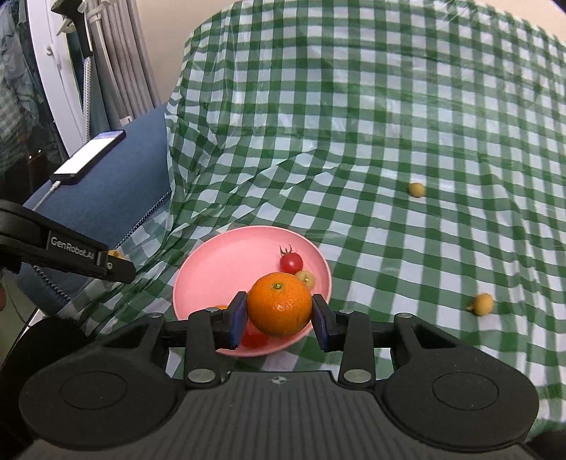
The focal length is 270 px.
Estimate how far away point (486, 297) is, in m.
0.252
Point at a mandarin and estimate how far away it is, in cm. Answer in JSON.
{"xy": [279, 305], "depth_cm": 12.2}
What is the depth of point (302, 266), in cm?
34.0
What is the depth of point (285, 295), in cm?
12.5
